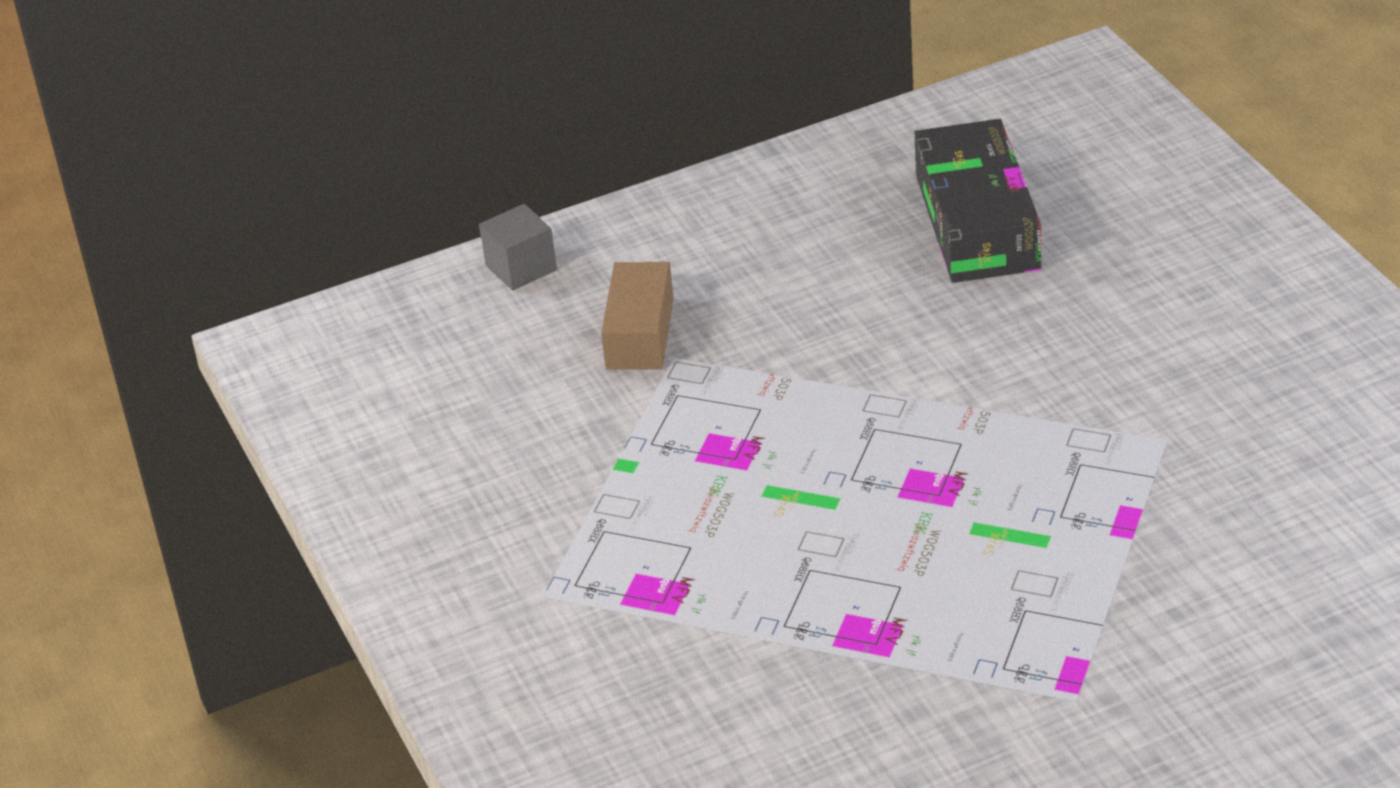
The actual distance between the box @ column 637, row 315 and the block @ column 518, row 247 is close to 10cm.
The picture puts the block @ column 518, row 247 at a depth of 180cm.
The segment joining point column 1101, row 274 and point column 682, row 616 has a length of 37cm.
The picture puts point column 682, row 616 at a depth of 158cm.
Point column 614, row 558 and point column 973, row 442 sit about 22cm from each other.
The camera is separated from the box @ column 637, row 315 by 174cm.
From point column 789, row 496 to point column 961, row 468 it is 10cm.
